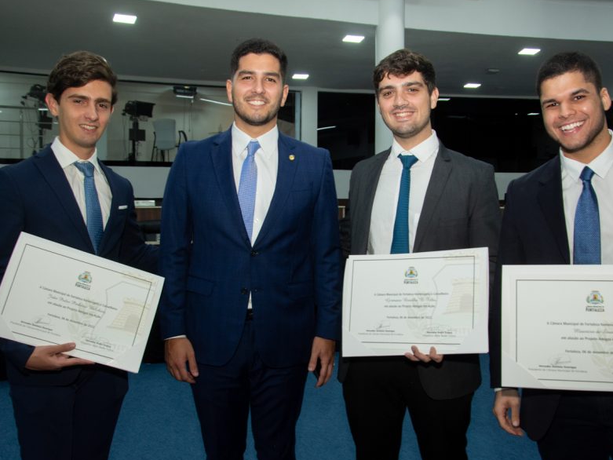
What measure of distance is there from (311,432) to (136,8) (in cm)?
482

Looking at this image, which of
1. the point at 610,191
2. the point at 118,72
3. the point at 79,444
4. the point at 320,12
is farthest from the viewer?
the point at 118,72

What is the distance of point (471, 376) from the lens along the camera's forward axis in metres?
1.60

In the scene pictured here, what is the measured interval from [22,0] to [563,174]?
6084 mm

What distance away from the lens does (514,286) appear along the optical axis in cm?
125

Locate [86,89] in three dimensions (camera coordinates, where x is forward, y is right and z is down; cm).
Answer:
(167, -65, -42)

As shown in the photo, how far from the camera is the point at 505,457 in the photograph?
8.94ft

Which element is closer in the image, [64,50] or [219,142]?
[219,142]

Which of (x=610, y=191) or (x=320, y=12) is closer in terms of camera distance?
(x=610, y=191)

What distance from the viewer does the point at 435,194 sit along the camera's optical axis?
5.41 feet

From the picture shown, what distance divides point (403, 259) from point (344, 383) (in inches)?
19.6

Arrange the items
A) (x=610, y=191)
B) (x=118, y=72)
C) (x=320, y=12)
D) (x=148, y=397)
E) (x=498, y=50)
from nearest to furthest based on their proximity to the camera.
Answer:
(x=610, y=191), (x=148, y=397), (x=320, y=12), (x=498, y=50), (x=118, y=72)

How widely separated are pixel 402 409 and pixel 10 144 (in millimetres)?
9126

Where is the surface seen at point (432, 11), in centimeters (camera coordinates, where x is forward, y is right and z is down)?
(627, 147, -253)

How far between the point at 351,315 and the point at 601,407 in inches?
26.5

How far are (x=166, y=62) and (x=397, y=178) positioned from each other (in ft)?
24.4

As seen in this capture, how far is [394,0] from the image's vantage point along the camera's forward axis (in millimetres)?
5754

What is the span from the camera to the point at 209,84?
9.85 meters

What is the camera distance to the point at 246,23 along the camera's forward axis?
6305 mm

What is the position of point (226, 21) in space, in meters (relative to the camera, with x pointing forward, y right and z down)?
(6.23, -0.89, -2.35)

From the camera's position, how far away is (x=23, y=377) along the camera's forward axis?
4.99 feet

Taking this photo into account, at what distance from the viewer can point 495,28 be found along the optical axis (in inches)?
253

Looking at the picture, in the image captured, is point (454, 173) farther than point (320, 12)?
No
